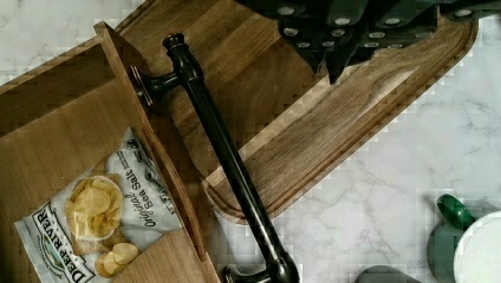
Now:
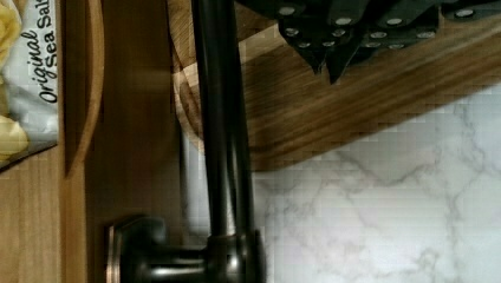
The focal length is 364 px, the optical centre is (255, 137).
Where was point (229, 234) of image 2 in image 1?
[275, 258]
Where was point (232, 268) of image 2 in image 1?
[282, 273]
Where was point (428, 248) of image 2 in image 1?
[363, 229]
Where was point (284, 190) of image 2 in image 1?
[282, 226]
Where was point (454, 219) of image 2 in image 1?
[370, 211]
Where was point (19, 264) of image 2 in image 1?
out of view
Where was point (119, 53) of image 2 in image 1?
[190, 191]
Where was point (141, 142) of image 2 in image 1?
[211, 230]
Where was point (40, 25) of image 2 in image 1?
[135, 188]
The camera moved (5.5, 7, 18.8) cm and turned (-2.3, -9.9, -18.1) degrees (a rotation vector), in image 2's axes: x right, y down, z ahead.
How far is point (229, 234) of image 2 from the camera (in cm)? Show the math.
Same point in image 1: (275, 258)
Lens distortion: small
Without the rotation = (275, 258) rotated by (2.3, 9.9, 18.1) degrees = (301, 254)
Disparity in x = 301 - 229 = 72 px
Pixels from centre = 301 - 255 = 46 px
Depth = (focal length * move right - pixels from centre * move ahead) / disparity = (364 * 5.5 - 46 * 18.8) / 72 = (2002 - 864.8) / 72 = 1137.2 / 72 = 15.8 cm
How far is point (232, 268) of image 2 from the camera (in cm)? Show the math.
Same point in image 1: (282, 273)
Lens distortion: small
Without the rotation = (282, 273) rotated by (2.3, 9.9, 18.1) degrees = (303, 271)
Disparity in x = 303 - 232 = 71 px
Pixels from centre = 303 - 255 = 48 px
Depth = (focal length * move right - pixels from centre * move ahead) / disparity = (364 * 5.5 - 48 * 18.8) / 71 = (2002 - 902.4) / 71 = 1099.6 / 71 = 15.5 cm
